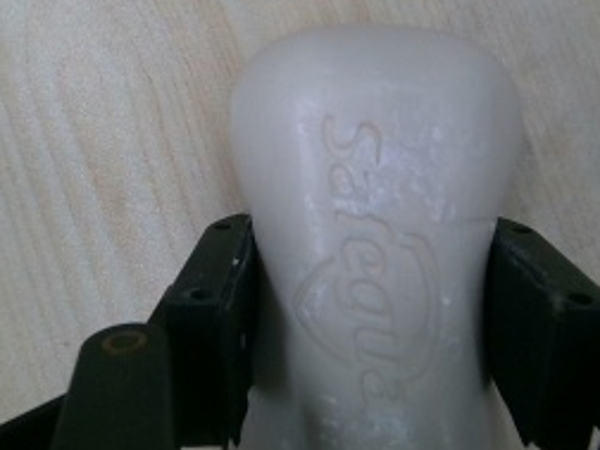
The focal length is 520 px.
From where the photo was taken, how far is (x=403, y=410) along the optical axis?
2.78 inches

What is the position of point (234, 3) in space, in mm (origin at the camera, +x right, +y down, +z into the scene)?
(-14, -47, 110)

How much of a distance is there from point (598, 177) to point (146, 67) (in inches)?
3.94

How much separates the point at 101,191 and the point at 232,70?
0.038m

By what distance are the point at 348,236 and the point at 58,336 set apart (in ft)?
0.250

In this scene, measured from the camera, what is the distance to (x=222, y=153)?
4.37 inches

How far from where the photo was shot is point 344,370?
0.234 ft

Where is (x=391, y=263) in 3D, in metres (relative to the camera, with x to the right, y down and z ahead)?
(0.013, 0.005, 0.071)

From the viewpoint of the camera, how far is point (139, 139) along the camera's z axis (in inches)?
4.39

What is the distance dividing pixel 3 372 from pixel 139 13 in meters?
0.084

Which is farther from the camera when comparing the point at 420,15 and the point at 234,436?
the point at 420,15

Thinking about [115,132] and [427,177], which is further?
[115,132]

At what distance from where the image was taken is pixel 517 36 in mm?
108

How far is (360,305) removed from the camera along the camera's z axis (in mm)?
71

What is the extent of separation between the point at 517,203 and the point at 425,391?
5.6 centimetres

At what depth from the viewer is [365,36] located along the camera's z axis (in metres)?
0.076

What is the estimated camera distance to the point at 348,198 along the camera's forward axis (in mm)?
72

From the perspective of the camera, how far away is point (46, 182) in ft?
0.369

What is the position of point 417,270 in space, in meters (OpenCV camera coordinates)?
(0.016, 0.006, 0.072)

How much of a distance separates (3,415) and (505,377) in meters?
0.105

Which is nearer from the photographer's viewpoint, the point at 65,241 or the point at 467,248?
the point at 467,248
